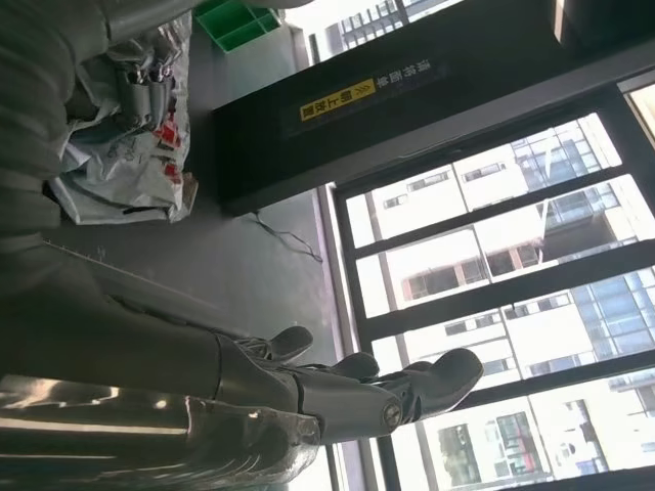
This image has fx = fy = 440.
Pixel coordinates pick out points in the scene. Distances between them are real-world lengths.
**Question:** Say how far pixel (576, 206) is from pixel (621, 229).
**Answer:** around 0.33 metres

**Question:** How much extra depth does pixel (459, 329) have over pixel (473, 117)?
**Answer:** around 2.57 metres

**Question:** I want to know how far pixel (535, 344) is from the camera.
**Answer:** around 2.75 metres

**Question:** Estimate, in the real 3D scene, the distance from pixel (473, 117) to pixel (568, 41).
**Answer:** around 0.11 metres

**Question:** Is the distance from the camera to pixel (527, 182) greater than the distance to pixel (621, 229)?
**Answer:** yes

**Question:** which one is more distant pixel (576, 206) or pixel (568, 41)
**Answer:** pixel (576, 206)

